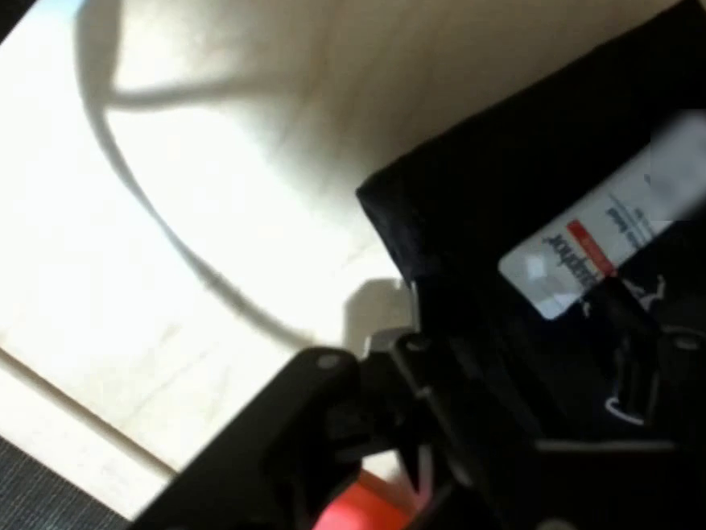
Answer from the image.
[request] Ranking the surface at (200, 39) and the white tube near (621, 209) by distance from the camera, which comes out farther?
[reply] the surface at (200, 39)
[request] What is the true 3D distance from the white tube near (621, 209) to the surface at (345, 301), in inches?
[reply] 3.1 inches
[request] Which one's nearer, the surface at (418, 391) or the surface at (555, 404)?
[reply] the surface at (418, 391)
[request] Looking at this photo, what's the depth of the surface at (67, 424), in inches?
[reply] 7.0 inches
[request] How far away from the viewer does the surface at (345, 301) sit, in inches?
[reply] 6.7 inches
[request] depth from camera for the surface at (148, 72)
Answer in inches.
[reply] 6.3 inches
